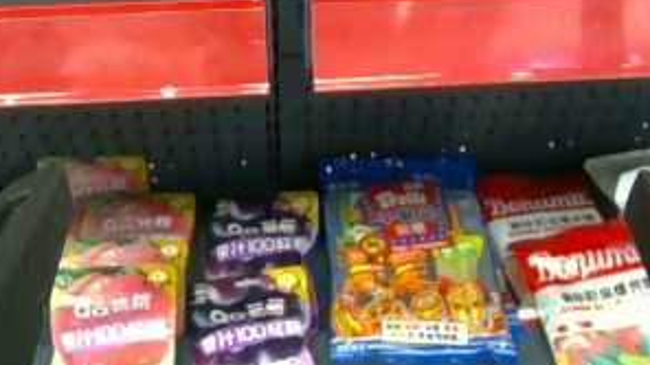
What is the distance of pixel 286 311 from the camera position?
66.8 cm

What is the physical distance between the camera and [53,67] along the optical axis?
0.333 metres

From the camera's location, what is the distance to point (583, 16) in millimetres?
335

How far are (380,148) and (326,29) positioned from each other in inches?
18.91

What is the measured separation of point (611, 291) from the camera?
2.208 ft

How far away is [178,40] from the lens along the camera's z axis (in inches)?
12.91

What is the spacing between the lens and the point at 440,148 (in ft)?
2.664

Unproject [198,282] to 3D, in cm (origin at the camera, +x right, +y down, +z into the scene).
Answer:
(-12.3, 9.8, 70.2)

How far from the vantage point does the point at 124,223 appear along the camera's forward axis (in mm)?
728

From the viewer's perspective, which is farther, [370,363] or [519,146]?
[519,146]

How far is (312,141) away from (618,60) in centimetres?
46.6

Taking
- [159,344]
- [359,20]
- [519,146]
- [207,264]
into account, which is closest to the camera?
[359,20]

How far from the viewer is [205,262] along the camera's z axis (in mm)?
716

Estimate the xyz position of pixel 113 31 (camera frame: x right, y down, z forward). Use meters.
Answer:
(-0.095, -0.067, 0.326)

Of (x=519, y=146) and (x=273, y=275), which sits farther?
(x=519, y=146)

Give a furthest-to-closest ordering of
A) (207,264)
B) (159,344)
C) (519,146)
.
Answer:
1. (519,146)
2. (207,264)
3. (159,344)

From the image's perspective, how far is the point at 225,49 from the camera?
33.0 cm

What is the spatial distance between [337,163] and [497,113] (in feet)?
0.603

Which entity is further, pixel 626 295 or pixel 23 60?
pixel 626 295

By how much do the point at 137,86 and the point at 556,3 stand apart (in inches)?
7.64

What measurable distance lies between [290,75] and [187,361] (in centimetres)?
37.5

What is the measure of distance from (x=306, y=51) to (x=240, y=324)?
0.381m

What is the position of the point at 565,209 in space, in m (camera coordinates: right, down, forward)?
(0.247, 0.029, 0.751)
